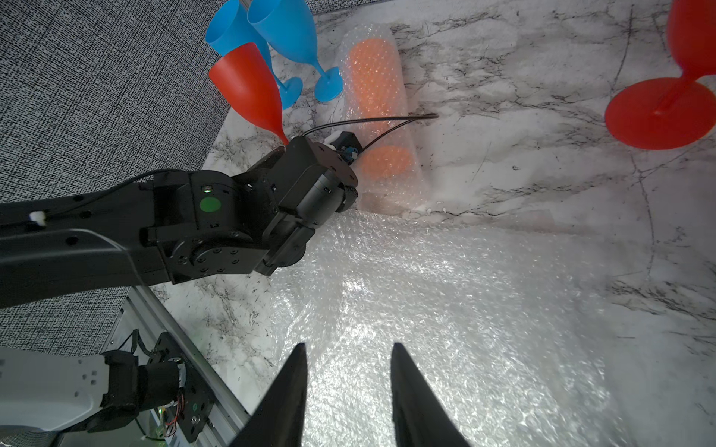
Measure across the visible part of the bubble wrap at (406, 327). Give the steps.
Real size ~ 38.1 cm
Endpoints: (274, 327), (596, 329)
Apparent size = sqrt((596 - 274)**2 + (329 - 327)**2) = 322 px
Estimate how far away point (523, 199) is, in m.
0.284
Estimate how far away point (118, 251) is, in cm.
16.1
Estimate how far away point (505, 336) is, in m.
0.251
